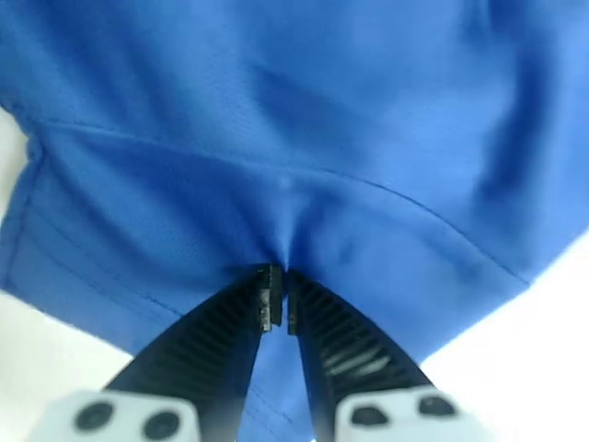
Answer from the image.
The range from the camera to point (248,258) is 128 mm.
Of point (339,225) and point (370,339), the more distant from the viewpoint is point (339,225).
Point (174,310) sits 133 mm from the camera.
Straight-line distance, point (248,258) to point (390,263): 44 mm.
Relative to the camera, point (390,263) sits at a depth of 127 mm.
